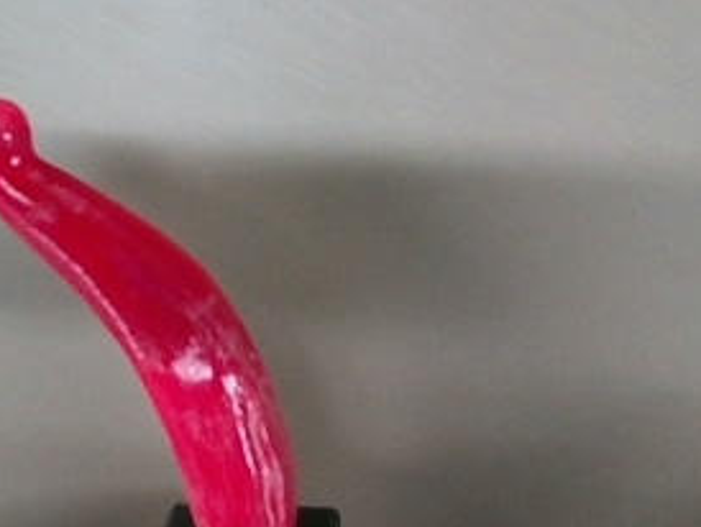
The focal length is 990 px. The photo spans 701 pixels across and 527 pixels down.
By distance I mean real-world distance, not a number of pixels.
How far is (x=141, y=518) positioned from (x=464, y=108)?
96 millimetres

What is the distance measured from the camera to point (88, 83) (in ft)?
0.561

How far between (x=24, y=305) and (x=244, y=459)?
6.2cm

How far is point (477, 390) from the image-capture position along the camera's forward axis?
188mm

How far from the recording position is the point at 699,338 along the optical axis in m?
0.190

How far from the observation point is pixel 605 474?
19.4 cm

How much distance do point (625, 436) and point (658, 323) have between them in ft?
0.074

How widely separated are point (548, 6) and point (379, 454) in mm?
88

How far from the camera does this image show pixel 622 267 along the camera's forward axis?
18.6 cm

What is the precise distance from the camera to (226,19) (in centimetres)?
17.2

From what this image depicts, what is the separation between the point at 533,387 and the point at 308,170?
5.9 centimetres

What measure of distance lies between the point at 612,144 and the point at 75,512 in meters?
0.120

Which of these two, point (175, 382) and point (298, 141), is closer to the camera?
point (175, 382)

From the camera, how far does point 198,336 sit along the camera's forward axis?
134mm

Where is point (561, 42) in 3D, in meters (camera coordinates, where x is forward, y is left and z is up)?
(0.178, -0.038, 0.040)

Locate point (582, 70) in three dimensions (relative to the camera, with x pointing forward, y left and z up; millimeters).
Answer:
(179, -42, 35)

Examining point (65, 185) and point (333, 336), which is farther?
point (333, 336)

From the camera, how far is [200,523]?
141mm

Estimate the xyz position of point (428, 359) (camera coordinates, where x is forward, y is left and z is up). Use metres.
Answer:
(0.186, -0.014, -0.017)

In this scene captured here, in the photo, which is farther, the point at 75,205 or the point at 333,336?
the point at 333,336

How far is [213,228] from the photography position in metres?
0.178
